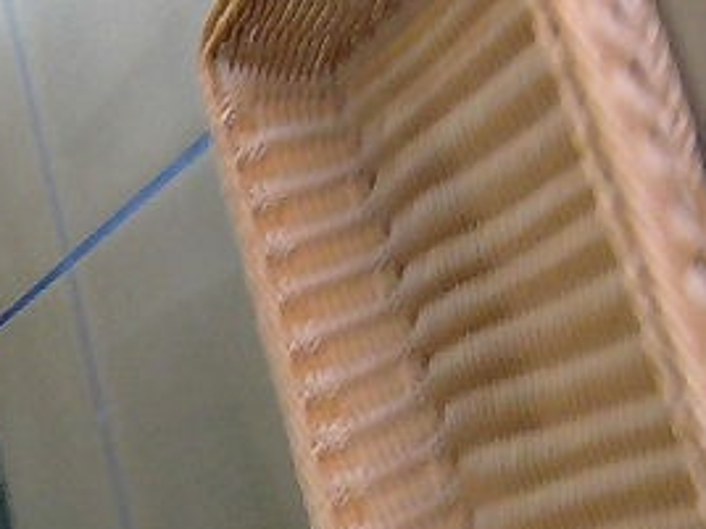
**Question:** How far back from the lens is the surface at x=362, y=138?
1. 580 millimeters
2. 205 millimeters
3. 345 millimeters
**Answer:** 1. 580 millimeters

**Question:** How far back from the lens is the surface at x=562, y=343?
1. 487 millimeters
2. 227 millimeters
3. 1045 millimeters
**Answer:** 1. 487 millimeters

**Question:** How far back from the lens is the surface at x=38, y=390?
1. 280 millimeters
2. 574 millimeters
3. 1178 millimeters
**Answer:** 3. 1178 millimeters

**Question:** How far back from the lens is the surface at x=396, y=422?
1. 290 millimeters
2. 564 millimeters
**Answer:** 2. 564 millimeters

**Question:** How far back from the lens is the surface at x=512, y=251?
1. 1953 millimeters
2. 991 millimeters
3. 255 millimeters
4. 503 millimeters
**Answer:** 4. 503 millimeters

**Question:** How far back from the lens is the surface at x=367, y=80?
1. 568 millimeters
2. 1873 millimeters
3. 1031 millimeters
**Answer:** 1. 568 millimeters

